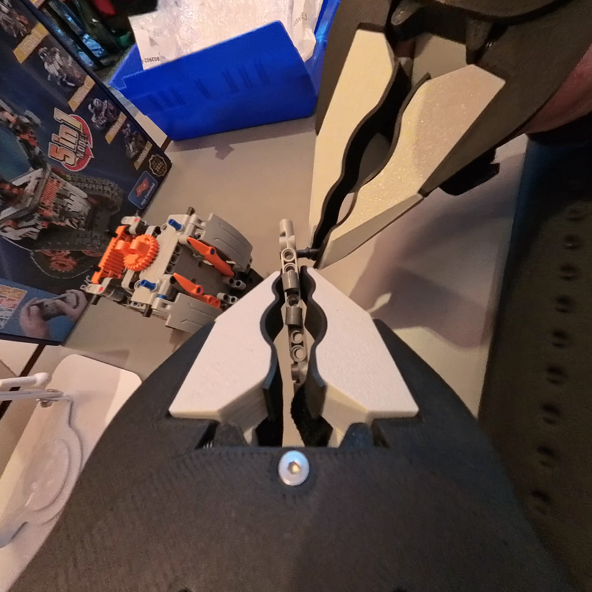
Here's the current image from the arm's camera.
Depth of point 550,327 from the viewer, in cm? 14.9
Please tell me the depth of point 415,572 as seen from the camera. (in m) 0.038
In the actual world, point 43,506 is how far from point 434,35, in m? 0.454
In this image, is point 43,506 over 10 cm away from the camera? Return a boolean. true
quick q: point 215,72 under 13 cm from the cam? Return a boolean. false
